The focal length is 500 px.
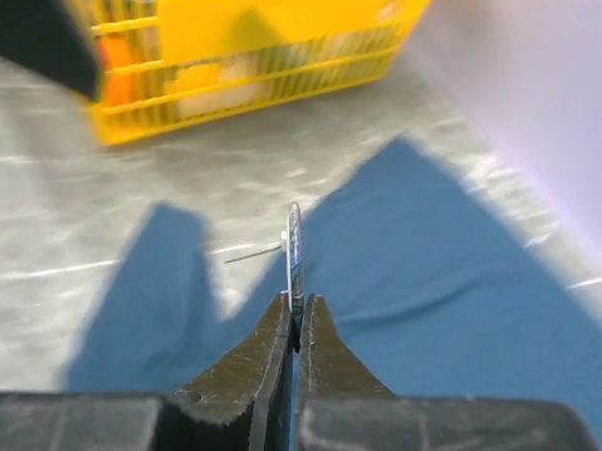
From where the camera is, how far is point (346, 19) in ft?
1.731

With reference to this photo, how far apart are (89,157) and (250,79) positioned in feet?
0.623

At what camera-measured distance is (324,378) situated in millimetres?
83

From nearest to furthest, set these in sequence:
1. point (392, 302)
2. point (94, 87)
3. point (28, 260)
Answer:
point (94, 87) < point (28, 260) < point (392, 302)

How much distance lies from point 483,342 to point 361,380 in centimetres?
47.2

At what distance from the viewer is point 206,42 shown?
1.528 ft

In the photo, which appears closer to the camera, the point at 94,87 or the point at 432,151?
the point at 94,87

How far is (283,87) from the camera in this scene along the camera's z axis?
0.588 meters

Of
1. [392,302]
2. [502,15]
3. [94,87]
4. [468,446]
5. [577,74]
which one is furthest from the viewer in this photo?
[502,15]

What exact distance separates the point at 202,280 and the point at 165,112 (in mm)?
189

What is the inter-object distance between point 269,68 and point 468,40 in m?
0.288

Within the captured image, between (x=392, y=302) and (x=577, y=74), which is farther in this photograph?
(x=577, y=74)

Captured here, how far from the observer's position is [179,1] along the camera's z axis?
410 millimetres

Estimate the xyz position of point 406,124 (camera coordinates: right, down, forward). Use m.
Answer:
(0.141, -0.134, 0.663)

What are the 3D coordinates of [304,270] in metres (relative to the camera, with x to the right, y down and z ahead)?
(0.004, 0.047, 0.508)

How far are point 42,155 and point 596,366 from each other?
0.635 m

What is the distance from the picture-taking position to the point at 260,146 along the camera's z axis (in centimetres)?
58.9

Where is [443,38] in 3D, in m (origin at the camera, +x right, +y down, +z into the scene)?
(0.197, -0.260, 0.688)

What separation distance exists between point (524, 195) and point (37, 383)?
1.935 ft

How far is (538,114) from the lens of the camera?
1.996 feet

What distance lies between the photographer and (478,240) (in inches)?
22.84

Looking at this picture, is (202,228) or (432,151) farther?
(432,151)

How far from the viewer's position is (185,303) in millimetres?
443
